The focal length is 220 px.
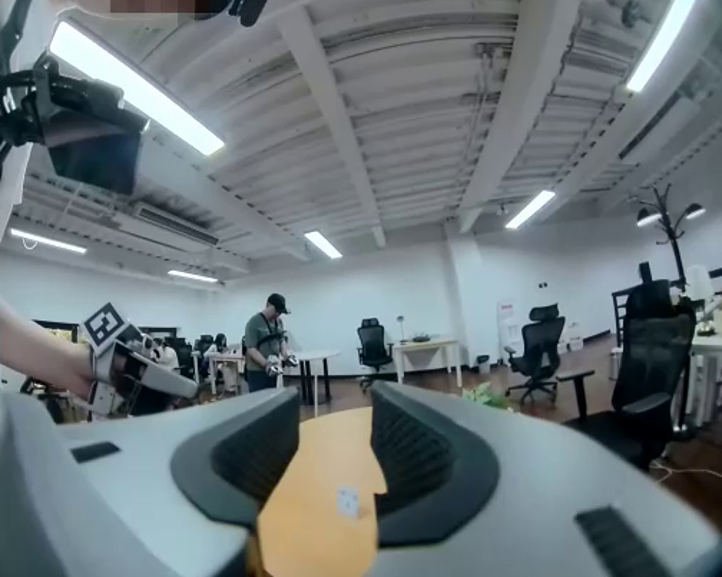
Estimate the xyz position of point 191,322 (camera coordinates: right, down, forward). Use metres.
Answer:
(-4.850, 1.061, 5.098)

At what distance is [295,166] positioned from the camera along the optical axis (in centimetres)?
219.8

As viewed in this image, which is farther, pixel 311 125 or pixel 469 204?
pixel 469 204

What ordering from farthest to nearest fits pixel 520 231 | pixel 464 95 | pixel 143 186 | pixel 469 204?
1. pixel 520 231
2. pixel 469 204
3. pixel 143 186
4. pixel 464 95

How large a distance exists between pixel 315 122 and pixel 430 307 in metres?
3.72

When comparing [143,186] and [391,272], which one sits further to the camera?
[391,272]

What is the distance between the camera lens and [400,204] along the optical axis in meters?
3.46

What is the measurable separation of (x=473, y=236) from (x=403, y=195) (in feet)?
6.26

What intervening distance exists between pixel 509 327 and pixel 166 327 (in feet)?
25.89

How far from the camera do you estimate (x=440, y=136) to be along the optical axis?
2.07 metres

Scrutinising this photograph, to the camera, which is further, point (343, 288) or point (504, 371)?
point (343, 288)

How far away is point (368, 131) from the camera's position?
1.89 metres

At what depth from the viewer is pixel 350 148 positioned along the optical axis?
177.9cm

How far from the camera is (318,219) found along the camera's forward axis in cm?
357.5

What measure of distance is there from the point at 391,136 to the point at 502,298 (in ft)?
12.26

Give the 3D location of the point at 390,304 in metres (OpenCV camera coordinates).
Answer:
(0.604, 0.324, 4.442)

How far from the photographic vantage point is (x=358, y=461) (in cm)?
65.5

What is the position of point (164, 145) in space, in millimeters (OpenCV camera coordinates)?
(-1893, -1406, 1337)

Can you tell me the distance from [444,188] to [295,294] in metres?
3.72

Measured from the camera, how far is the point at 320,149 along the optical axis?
2.00 metres

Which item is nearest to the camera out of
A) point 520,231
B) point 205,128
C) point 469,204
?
point 205,128

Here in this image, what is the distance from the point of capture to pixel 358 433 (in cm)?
87.1

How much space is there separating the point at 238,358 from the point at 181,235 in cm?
229.2
